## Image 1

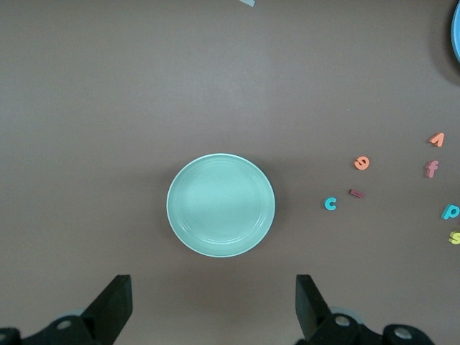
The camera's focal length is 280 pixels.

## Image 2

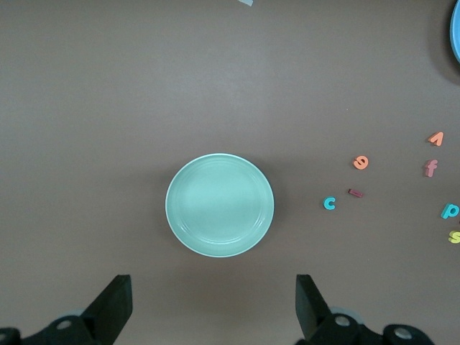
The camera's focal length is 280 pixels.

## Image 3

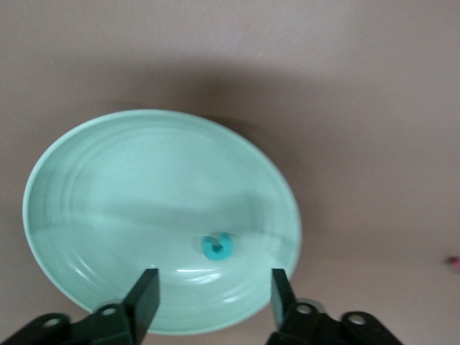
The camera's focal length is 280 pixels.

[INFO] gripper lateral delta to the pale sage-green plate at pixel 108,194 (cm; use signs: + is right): -9
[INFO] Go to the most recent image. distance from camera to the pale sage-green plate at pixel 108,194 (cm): 22
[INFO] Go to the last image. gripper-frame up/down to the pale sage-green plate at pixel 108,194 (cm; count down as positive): -4
